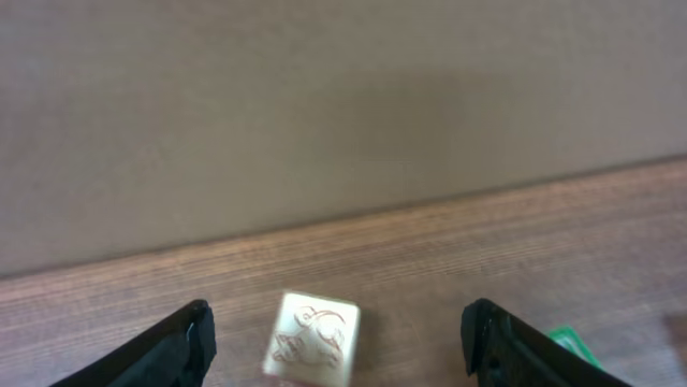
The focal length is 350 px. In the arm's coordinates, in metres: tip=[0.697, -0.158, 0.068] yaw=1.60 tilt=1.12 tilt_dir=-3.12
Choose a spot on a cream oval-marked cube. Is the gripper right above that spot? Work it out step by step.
Cream oval-marked cube: pixel (311, 349)
Spot straight below the gripper: (339, 360)
Offset right in the image ≈ -0.011 m
Offset up in the image ≈ 0.003 m
Image right, in the arm's axes = (cos(yaw), sin(yaw)) = (cos(1.60), sin(1.60)) = (-0.029, 1.000)
Image up, in the arm's axes = (-sin(yaw), cos(yaw)) = (-1.000, -0.029)
Move = offset right × image right + offset up × image up = -0.011 × (-0.029, 1.000) + 0.003 × (-1.000, -0.029) = (-0.003, -0.011) m
New position = tip + move = (0.697, -0.158) + (-0.003, -0.011) = (0.694, -0.169) m
Length of the move = √((-0.003)² + (-0.011)²) = 0.011 m
Lined up (within 0.02 m)? 0.011 < 0.02, so yes
